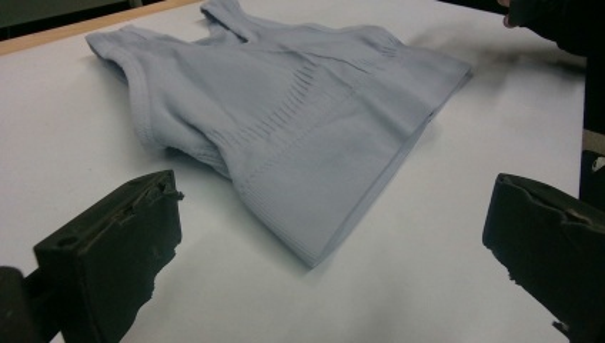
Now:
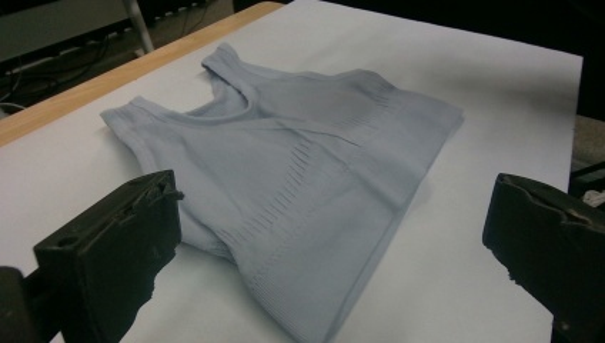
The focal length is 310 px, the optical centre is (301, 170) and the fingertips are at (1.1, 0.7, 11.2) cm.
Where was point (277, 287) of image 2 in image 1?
[272, 194]
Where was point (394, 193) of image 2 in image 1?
[404, 121]
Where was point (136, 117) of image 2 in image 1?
[125, 39]
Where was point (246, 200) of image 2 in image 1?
[241, 110]
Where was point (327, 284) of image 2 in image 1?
[327, 200]
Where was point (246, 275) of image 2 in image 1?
[237, 178]
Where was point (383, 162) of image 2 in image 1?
[392, 90]
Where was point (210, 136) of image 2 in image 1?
[206, 51]
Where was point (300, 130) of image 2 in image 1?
[304, 53]
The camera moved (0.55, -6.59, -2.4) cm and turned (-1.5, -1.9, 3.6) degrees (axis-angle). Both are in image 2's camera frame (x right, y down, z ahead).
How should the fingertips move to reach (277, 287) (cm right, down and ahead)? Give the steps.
In image 1: (272, 194)
Lens distortion: small
Without the rotation = (272, 194) rotated by (1.5, 1.9, -3.6) degrees = (284, 187)
Disparity in y = 187 - 287 = -100 px
Pixels from centre = 187 - 170 = 17 px
Depth = (focal length * move down - pixels from centre * move ahead) / disparity = (310 * (-6.59) - 17 * (-2.4)) / (-100) = (-2042.9 - (-40.8)) / (-100) = -2002.1 / (-100) = 20.0 cm
Right of the camera = (x - centre x) * depth / focal length = (277 - 301) * 20.0 / 310 = -1.5 cm
Down from the camera = (y - centre y) * depth / focal length = (287 - 170) * 20.0 / 310 = 7.5 cm
Offset = (right, down, depth) - fingertips = (-1.5, 7.5, 20.0) - (1.1, 0.7, 11.2) = (-2.6, 6.8, 8.8) cm
Between the fingers? no
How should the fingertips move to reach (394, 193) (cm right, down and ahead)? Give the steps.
In image 1: (404, 121)
Lens distortion: small
Without the rotation = (404, 121) rotated by (1.5, 1.9, -3.6) degrees = (412, 105)
Disparity in y = 105 - 193 = -88 px
Pixels from centre = 105 - 170 = -65 px
Depth = (focal length * move down - pixels from centre * move ahead) / disparity = (310 * (-6.59) - (-65) * (-2.4)) / (-88) = (-2042.9 - 156) / (-88) = -2198.9 / (-88) = 25.0 cm
Right of the camera = (x - centre x) * depth / focal length = (394 - 301) * 25.0 / 310 = 7.5 cm
Down from the camera = (y - centre y) * depth / focal length = (193 - 170) * 25.0 / 310 = 1.9 cm
Offset = (right, down, depth) - fingertips = (7.5, 1.9, 25.0) - (1.1, 0.7, 11.2) = (6.4, 1.2, 13.8) cm
Between the fingers? no
